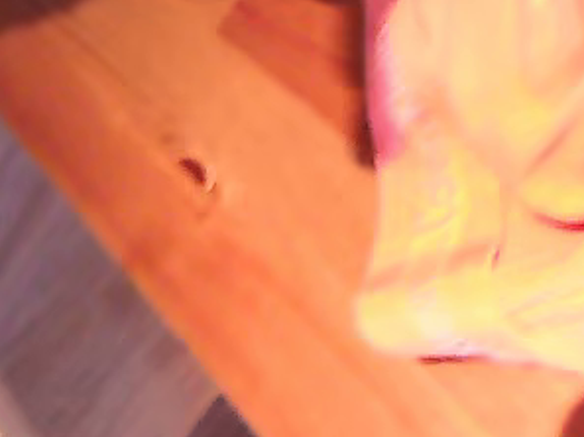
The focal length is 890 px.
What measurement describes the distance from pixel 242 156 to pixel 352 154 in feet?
0.155

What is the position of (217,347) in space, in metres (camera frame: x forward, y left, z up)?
(0.297, 0.025, -0.043)

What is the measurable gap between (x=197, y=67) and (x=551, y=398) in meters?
0.192

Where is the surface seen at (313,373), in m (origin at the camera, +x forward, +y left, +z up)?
(0.270, -0.006, -0.047)

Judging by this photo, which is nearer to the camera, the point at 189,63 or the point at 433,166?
the point at 433,166

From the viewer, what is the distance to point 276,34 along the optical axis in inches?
12.94

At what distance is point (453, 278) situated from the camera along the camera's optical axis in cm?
23.5

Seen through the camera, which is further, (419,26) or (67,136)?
(67,136)

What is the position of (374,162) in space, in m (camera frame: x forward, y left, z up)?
(0.282, -0.026, 0.018)

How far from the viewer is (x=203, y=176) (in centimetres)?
32.8

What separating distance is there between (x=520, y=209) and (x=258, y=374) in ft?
0.324

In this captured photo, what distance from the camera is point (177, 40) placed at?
361mm

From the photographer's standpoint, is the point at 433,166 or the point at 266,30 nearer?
the point at 433,166

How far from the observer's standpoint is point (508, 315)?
0.213 metres

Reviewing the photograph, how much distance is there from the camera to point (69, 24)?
40.9 centimetres

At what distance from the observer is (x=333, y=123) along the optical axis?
298mm

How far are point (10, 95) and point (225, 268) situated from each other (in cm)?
16.7

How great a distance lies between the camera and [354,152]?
289 mm

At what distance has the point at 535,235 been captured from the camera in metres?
0.234

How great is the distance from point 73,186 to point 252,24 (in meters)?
0.099

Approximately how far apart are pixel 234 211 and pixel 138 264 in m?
0.046
